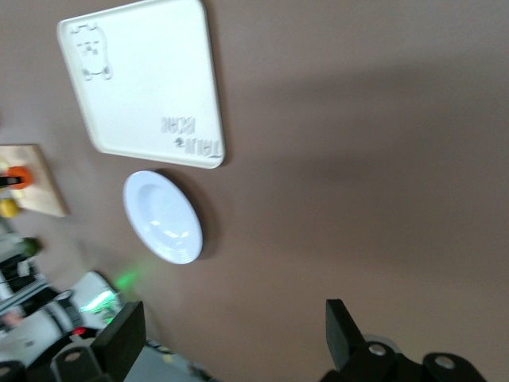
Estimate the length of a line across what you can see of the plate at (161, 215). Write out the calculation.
Real size ≈ 21.6 cm
Edge pixels: (136, 172), (189, 262)
Size in the image = sqrt((189 - 136)^2 + (262 - 172)^2) = 104 px
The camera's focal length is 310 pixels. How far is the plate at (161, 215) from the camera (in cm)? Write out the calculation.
Distance = focal length * real size / size in the image = 310 * 21.6 / 104 = 64.4 cm
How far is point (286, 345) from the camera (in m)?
0.647
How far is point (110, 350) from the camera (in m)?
0.114
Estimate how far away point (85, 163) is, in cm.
79.1
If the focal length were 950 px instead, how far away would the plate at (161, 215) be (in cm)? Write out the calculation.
Distance = focal length * real size / size in the image = 950 * 21.6 / 104 = 197.3 cm
